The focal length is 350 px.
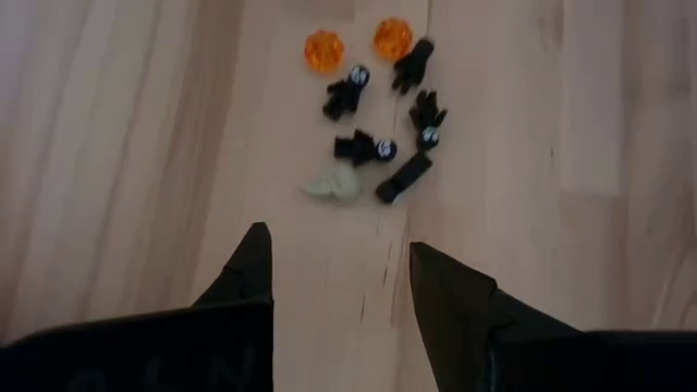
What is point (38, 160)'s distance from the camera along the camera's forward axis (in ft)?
0.62

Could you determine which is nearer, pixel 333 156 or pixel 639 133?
pixel 333 156

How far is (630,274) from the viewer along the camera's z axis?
21.1cm

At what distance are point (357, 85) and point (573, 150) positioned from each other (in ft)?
0.47

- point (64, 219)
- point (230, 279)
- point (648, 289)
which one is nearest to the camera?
point (230, 279)

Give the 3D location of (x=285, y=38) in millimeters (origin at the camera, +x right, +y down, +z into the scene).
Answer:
(-39, -97, 212)

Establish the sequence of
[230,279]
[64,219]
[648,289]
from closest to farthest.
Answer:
[230,279] < [64,219] < [648,289]

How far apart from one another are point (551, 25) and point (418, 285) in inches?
8.98

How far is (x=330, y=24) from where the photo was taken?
0.22 m

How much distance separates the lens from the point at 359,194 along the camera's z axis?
0.664ft

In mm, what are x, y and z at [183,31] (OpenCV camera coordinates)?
(-99, -100, 207)

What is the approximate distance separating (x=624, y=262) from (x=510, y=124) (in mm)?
109

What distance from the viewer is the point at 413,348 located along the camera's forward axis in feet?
0.63

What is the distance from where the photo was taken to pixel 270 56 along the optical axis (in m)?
0.21

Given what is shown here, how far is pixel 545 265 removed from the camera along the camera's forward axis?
20.7cm

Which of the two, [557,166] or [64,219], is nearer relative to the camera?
[64,219]

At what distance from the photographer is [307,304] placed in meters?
0.19

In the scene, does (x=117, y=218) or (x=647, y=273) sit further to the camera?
(x=647, y=273)

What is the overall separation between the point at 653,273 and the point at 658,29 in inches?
6.59

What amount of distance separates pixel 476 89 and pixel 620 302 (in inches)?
6.06

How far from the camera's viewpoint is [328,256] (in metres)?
0.20

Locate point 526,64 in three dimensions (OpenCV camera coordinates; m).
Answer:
(0.114, -0.087, 0.226)

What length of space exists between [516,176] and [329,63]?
0.433 ft
